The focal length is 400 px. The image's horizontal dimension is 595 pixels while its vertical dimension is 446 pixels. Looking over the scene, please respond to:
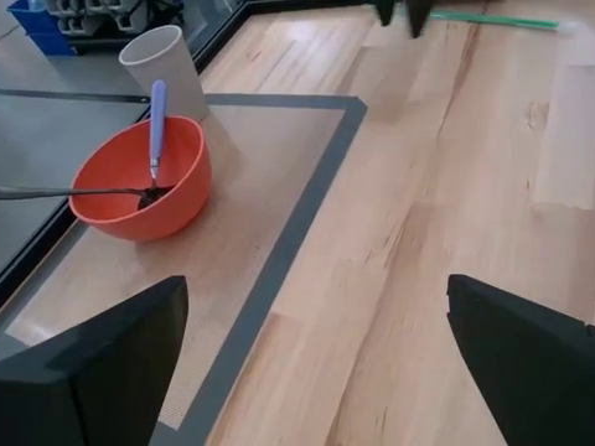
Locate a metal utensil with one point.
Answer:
(47, 191)

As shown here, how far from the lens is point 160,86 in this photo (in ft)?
1.407

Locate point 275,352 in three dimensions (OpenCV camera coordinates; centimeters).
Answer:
(-1.7, 10.2, 31.4)

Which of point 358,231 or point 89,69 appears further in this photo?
point 89,69

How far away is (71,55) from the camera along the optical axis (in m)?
3.132

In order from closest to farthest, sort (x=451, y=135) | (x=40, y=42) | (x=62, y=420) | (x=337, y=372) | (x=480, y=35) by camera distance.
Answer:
(x=62, y=420)
(x=337, y=372)
(x=451, y=135)
(x=480, y=35)
(x=40, y=42)

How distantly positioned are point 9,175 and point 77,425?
2802 millimetres

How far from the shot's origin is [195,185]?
380 mm

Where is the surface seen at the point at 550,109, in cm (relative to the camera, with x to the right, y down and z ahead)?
(24.8, -11.1, 39.9)

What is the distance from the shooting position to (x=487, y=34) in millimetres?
503

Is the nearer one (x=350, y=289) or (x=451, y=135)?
(x=350, y=289)

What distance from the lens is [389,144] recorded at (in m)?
0.425

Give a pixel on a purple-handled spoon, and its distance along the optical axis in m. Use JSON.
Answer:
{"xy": [155, 118], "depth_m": 0.430}

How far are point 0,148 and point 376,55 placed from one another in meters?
2.850

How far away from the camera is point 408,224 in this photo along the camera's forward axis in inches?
14.04

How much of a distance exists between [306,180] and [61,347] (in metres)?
0.367

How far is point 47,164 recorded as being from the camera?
223.8 cm

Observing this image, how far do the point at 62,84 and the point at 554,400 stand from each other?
348.0cm

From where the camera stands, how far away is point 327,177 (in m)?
0.417
